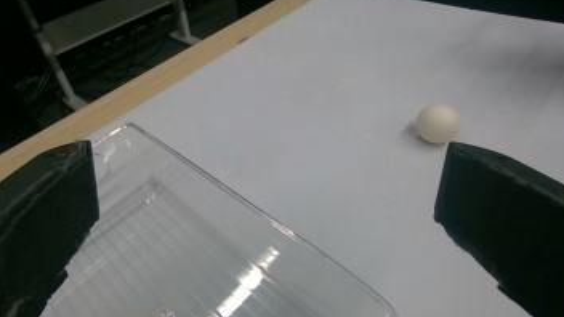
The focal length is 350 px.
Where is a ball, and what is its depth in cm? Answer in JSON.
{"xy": [439, 124], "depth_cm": 33.8}
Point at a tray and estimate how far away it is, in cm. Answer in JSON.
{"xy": [233, 197], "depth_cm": 24.8}
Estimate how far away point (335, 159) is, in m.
0.37
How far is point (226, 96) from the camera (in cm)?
47.4
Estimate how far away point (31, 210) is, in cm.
6.2
